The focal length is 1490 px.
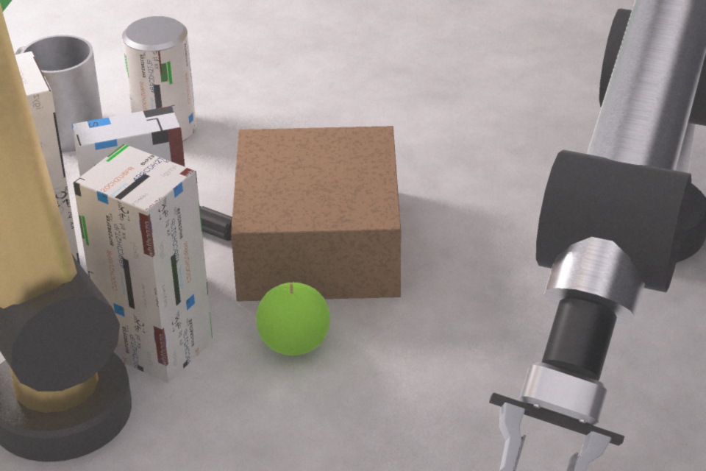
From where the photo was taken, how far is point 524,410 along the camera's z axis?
1.058m

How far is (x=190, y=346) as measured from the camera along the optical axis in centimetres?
128.0

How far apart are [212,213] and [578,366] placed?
1.575 ft

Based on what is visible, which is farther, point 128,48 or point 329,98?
point 329,98

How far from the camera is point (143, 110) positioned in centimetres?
152.4

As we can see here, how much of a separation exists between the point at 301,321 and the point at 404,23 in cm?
59.3

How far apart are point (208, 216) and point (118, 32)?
1.345ft

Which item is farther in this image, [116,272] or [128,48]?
[128,48]

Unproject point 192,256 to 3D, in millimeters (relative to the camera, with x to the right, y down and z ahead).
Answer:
(-134, 17, 1235)

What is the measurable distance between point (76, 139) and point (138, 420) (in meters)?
0.240

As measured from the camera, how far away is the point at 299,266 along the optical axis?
4.359ft

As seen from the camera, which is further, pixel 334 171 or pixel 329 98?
pixel 329 98

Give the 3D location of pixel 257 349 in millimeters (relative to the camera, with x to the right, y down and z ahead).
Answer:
(-83, 100, 1303)

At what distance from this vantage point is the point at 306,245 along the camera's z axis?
1314 millimetres

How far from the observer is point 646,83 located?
1.164 metres

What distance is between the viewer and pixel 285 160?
1.391 m

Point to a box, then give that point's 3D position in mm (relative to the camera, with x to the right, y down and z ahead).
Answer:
(147,257), at (-164, 17, 1188)

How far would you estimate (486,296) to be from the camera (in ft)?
4.443
